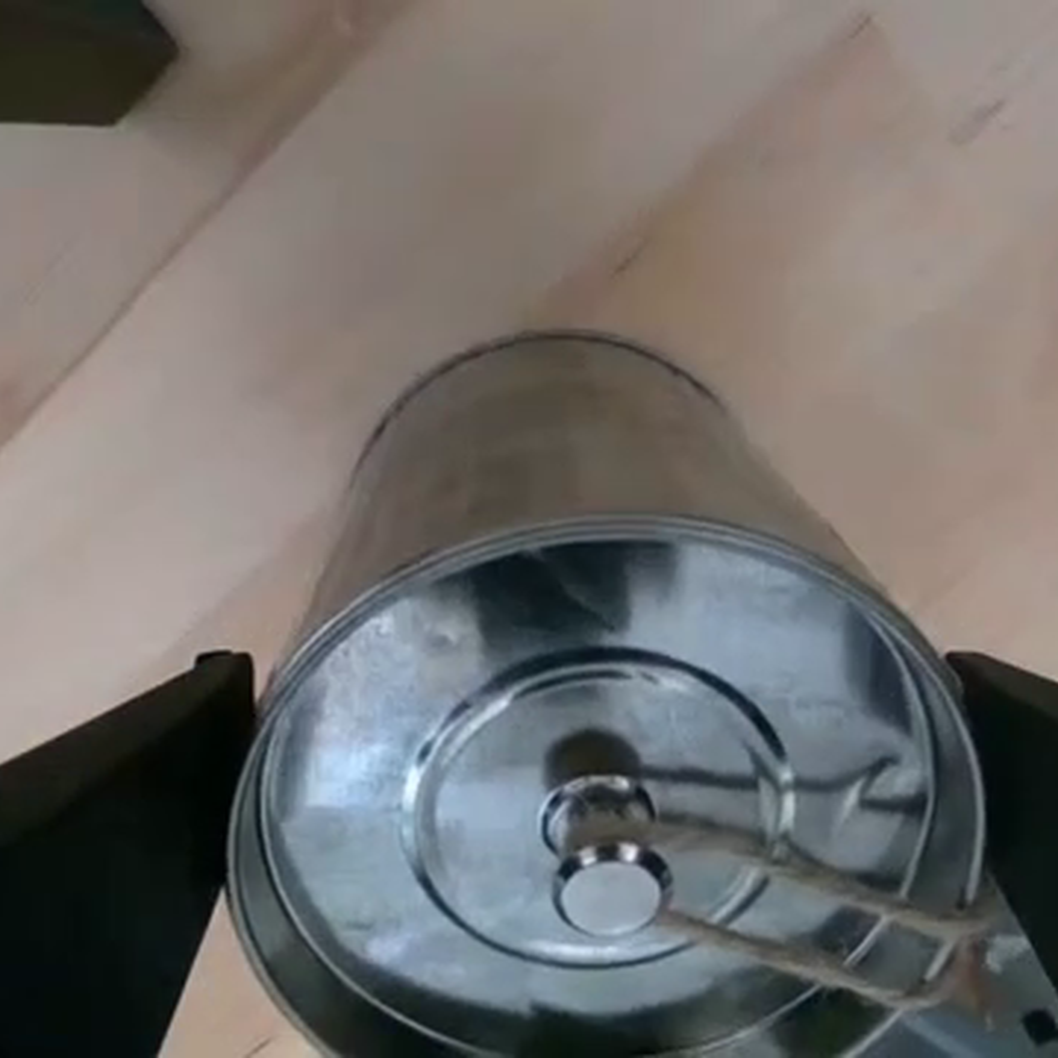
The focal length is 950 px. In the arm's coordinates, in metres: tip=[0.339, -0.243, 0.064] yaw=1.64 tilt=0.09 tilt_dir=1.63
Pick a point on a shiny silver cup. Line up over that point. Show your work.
Shiny silver cup: pixel (601, 794)
Spot straight below the gripper: (609, 704)
Error right in the image ≈ -0.004 m
Error up in the image ≈ -0.001 m
Image right, in the arm's axes = (cos(yaw), sin(yaw)) = (cos(1.64), sin(1.64)) = (-0.069, 0.998)
Image up, in the arm's axes = (-sin(yaw), cos(yaw)) = (-0.998, -0.069)
Move = error right × image right + error up × image up = -0.004 × (-0.069, 0.998) + (-0.001) × (-0.998, -0.069) = (0.001, -0.004) m
Target = tip + move = (0.339, -0.243) + (0.001, -0.004) = (0.340, -0.247) m
Length of the move = √(0.001² + (-0.004)²) = 0.004 m
Already lined up (within 0.02 m)? 0.004 < 0.02, so yes
